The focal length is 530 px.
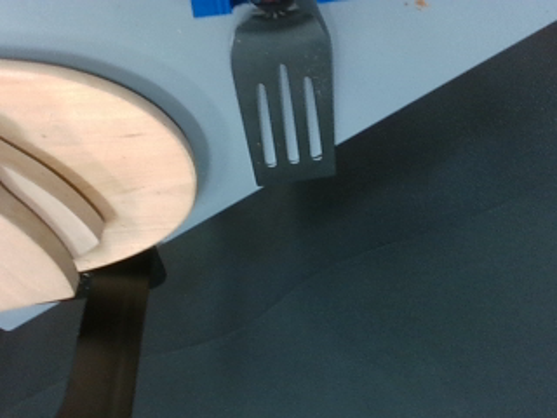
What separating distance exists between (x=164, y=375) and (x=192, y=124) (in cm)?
28.9

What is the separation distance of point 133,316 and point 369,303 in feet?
0.573

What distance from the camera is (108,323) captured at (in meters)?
0.263

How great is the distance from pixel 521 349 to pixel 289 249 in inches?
7.99

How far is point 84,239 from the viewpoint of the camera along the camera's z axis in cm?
24.4

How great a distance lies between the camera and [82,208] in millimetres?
240

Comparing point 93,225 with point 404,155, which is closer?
point 93,225

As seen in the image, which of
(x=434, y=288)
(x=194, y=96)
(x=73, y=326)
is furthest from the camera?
(x=73, y=326)

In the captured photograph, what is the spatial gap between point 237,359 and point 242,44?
0.910 ft

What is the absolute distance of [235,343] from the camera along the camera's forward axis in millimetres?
432

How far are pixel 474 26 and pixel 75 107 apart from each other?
16.7 cm

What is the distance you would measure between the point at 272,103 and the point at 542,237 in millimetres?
209

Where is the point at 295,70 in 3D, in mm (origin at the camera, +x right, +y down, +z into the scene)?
(4, -58, 227)

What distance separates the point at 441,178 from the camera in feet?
1.348

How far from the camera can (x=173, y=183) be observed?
0.812 feet

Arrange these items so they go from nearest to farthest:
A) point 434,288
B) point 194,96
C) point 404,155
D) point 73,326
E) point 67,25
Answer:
point 67,25 → point 194,96 → point 434,288 → point 404,155 → point 73,326

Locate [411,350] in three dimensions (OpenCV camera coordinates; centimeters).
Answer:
(7.9, 9.1, 33.8)

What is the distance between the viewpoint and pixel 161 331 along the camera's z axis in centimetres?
49.7

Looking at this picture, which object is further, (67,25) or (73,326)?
(73,326)

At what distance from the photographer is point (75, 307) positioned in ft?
1.911

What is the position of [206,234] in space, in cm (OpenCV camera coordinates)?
(-8.1, 2.8, 53.5)

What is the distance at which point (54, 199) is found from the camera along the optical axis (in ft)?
0.744
